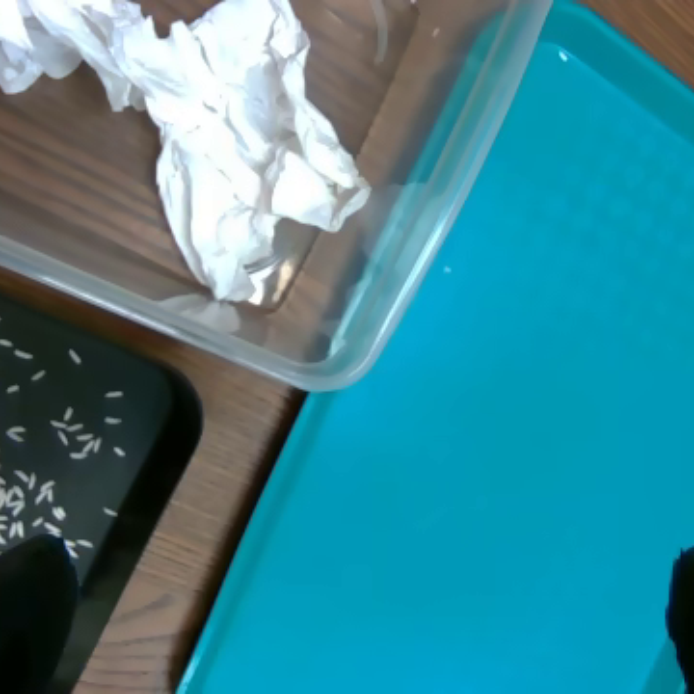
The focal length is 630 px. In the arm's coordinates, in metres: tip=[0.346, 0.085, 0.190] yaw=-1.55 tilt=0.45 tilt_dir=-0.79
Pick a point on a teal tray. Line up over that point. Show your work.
Teal tray: at (561, 436)
Where the gripper would land: (226, 359)
Error right in the image ≈ 0.179 m
Error up in the image ≈ -0.052 m
Image right, in the arm's axes = (cos(yaw), sin(yaw)) = (cos(-1.55), sin(-1.55)) = (0.021, -1.000)
Image up, in the arm's axes = (-sin(yaw), cos(yaw)) = (1.000, 0.021)
Move = error right * image right + error up * image up = 0.179 * (0.021, -1.000) + (-0.052) * (1.000, 0.021) = (-0.048, -0.180) m
Goal = tip + move = (0.346, 0.085) + (-0.048, -0.180) = (0.298, -0.095) m
Distance to move = sqrt((-0.048)^2 + (-0.180)^2) = 0.186 m
Lined up to begin with (within 0.02 m)? 0.186 >= 0.02, so no
